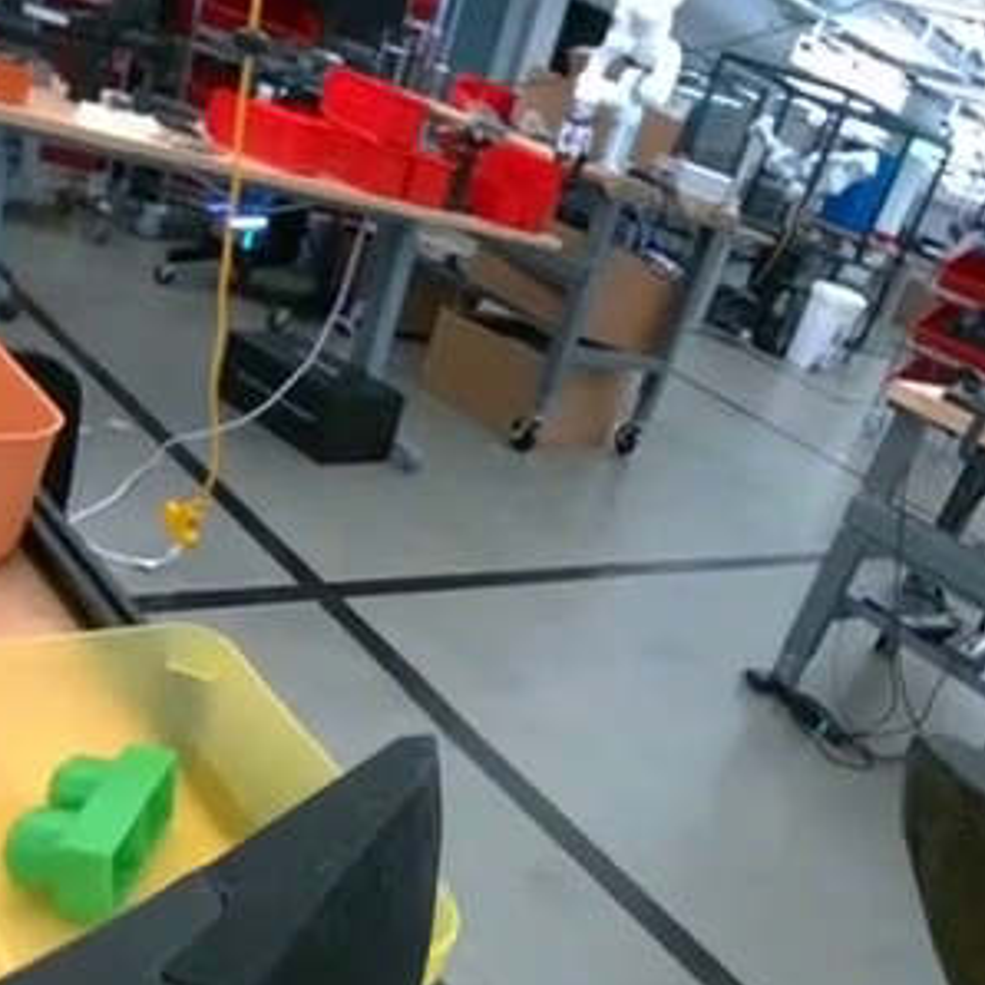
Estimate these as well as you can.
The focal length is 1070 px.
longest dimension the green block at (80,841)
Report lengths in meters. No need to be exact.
0.06 meters

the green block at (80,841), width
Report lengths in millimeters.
40 millimeters

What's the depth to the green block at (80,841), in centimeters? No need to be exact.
35 centimeters

